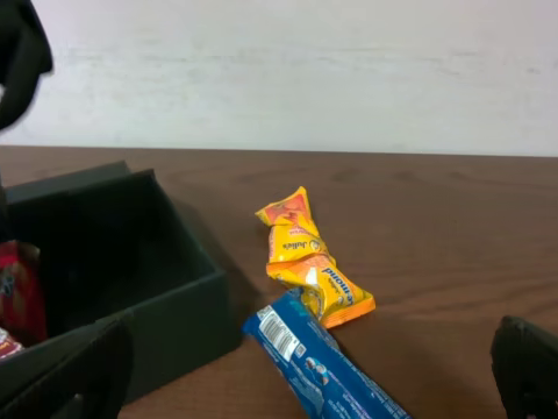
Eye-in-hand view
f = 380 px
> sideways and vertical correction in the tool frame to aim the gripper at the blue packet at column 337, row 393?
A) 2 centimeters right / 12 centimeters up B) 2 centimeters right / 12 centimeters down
B
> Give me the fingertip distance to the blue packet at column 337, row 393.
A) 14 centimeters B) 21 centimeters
A
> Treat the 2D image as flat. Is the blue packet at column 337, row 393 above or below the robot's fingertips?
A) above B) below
B
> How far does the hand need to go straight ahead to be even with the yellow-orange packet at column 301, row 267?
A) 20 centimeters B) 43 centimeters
A
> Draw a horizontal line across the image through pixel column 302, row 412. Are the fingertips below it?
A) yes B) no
B
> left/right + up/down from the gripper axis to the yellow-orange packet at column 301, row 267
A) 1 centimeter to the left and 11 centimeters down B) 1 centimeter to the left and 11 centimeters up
A
